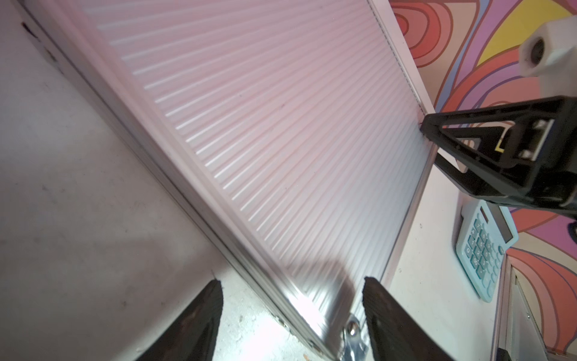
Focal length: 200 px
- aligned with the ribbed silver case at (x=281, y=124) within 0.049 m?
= nope
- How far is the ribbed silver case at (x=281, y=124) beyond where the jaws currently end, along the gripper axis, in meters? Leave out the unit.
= 0.036
